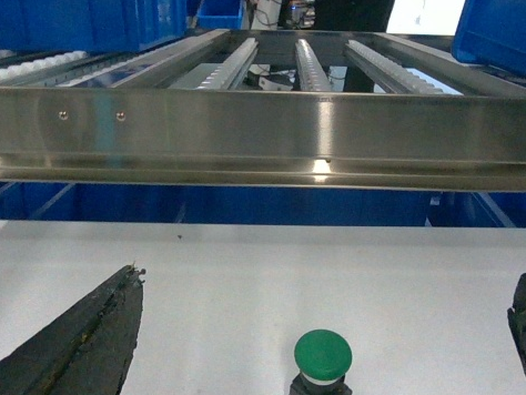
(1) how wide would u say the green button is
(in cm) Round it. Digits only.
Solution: 4
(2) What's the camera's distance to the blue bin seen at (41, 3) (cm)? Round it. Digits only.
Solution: 85
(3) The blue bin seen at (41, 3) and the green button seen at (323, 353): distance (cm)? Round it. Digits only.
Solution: 88
